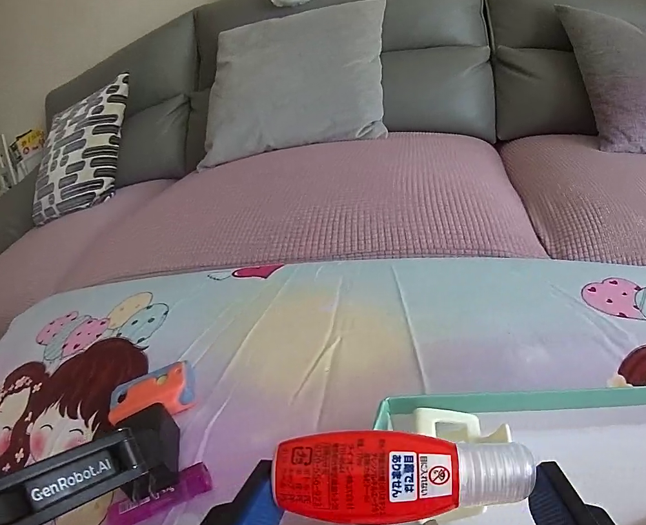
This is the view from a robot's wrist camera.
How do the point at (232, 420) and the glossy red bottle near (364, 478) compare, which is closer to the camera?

the glossy red bottle near (364, 478)

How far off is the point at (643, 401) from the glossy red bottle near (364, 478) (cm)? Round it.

17 centimeters

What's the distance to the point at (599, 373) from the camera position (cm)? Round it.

20 centimeters

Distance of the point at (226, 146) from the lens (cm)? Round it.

81 centimeters

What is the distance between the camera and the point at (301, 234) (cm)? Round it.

47 centimeters

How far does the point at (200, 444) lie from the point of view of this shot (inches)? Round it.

9 inches

